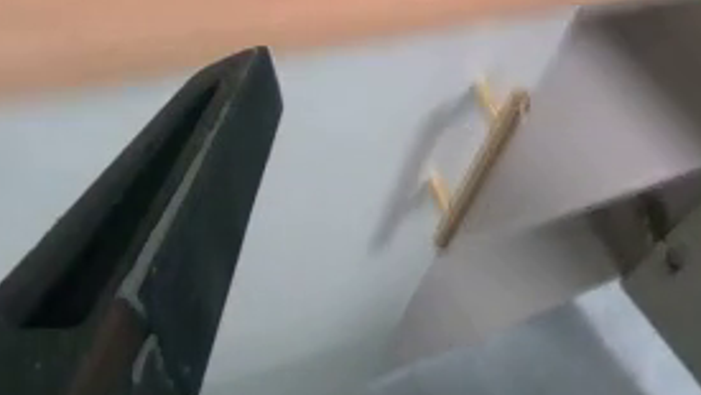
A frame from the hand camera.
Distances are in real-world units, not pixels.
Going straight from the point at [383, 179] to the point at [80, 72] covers 216 millimeters.
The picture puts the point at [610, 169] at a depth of 726 millimeters.
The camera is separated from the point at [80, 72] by 238 millimeters.
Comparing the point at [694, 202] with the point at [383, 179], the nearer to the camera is the point at [383, 179].
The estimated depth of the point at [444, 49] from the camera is 343 millimeters.
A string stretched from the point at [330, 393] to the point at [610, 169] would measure 344 millimeters.
